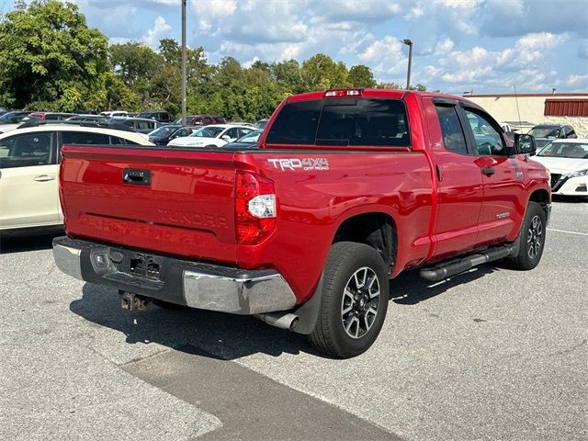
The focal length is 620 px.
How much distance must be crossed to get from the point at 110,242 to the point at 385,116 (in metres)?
2.66

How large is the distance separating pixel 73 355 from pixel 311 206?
2120 mm

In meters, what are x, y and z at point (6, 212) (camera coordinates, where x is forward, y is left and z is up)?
(7.73, 3.59, 0.10)

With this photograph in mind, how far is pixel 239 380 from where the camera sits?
4164 millimetres

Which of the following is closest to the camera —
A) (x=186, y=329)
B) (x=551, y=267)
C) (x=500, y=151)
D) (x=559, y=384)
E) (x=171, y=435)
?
(x=171, y=435)

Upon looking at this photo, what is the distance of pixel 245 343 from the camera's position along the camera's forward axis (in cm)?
487

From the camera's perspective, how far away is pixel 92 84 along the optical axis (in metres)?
47.2

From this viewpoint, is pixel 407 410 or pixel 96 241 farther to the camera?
pixel 96 241

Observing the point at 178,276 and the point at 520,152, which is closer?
the point at 178,276

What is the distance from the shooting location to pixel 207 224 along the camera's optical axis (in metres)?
3.84

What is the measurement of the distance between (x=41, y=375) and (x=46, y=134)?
4.80 m

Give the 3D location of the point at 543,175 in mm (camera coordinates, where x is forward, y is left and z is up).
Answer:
(7312, -2951, 538)

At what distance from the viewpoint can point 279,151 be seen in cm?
396

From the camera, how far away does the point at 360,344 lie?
4.59 metres

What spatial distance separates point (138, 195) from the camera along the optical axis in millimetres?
4160

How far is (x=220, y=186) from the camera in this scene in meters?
3.73

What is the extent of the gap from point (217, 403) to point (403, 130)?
2.89 m

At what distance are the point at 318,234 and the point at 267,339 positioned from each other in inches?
51.4

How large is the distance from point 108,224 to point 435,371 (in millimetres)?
2556

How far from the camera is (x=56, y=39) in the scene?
43.2 metres

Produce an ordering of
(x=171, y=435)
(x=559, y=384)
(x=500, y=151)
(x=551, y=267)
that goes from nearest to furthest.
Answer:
1. (x=171, y=435)
2. (x=559, y=384)
3. (x=500, y=151)
4. (x=551, y=267)

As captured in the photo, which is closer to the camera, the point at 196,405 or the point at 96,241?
the point at 196,405

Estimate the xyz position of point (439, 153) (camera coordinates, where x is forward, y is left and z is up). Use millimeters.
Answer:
(5359, -1263, 578)
